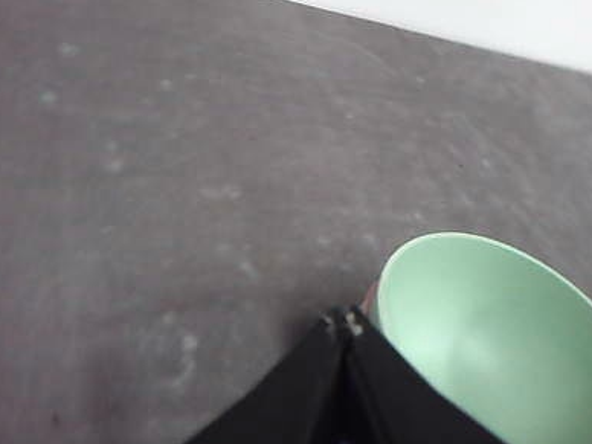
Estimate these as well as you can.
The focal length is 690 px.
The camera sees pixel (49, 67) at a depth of 554mm.
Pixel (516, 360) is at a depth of 405mm.
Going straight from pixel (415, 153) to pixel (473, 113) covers 155mm.
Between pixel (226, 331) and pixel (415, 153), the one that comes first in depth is pixel (226, 331).
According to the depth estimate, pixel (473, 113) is 781mm from the camera.
